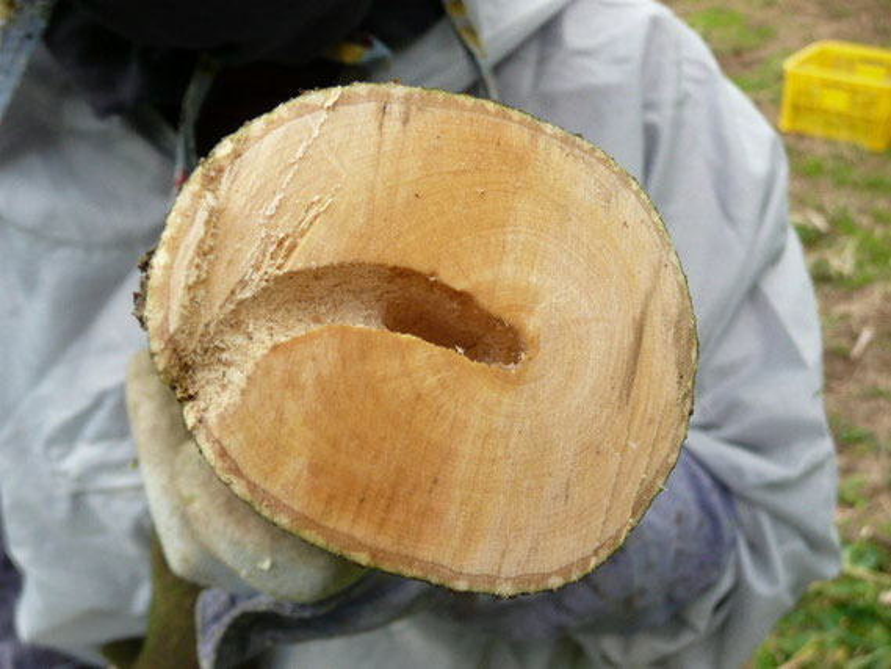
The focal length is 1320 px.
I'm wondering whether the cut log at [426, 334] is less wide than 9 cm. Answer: No
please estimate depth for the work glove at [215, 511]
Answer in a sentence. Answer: The work glove at [215, 511] lies at roughly 45.6 cm from the camera.
